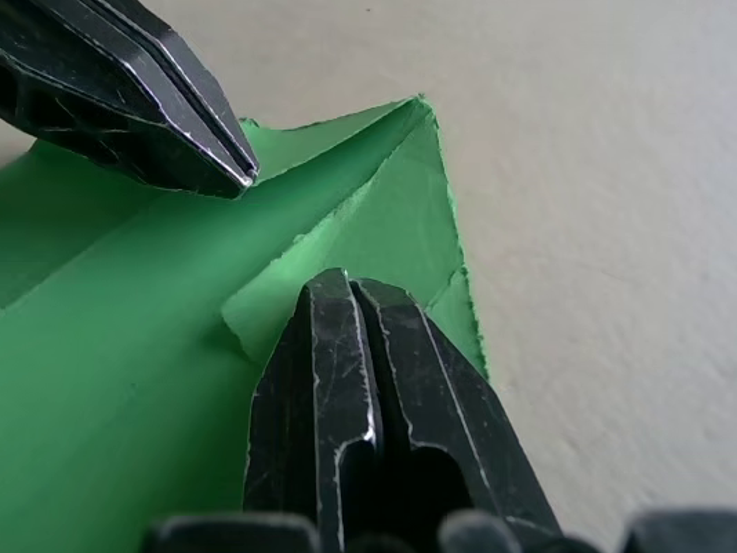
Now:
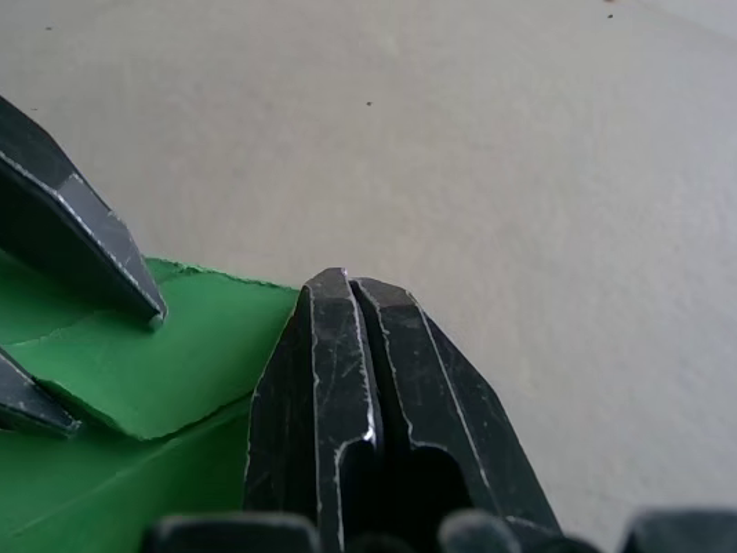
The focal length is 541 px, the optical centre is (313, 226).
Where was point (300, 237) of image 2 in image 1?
[315, 113]
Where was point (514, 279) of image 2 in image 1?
[492, 138]
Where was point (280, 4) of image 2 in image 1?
out of view
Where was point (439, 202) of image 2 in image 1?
[430, 86]
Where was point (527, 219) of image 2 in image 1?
[503, 97]
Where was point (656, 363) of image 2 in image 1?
[607, 192]
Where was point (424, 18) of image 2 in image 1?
out of view
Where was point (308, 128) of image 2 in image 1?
[319, 37]
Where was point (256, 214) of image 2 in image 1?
[278, 98]
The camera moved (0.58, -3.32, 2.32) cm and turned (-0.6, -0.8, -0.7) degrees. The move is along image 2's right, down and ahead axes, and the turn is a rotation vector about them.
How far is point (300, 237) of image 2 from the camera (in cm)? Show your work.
Match in image 1: (315, 113)
Lens distortion: small
With the camera's turn undone = (315, 113) rotated by (0.6, 0.8, 0.7) degrees = (324, 107)
Shift in y = 107 - 237 = -130 px
Pixels from centre = 107 - 226 = -119 px
Depth = (focal length * move down - pixels from centre * move ahead) / shift = (541 * (-3.32) - (-119) * 2.32) / (-130) = (-1796.12 - (-276.08)) / (-130) = -1520.04 / (-130) = 11.7 cm
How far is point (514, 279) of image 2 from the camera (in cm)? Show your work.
Match in image 1: (492, 138)
Lens distortion: small
With the camera's turn undone = (492, 138) rotated by (0.6, 0.8, 0.7) degrees = (502, 134)
Shift in y = 134 - 279 = -145 px
Pixels from centre = 134 - 226 = -92 px
Depth = (focal length * move down - pixels from centre * move ahead) / shift = (541 * (-3.32) - (-92) * 2.32) / (-145) = (-1796.12 - (-213.44)) / (-145) = -1582.68 / (-145) = 10.9 cm
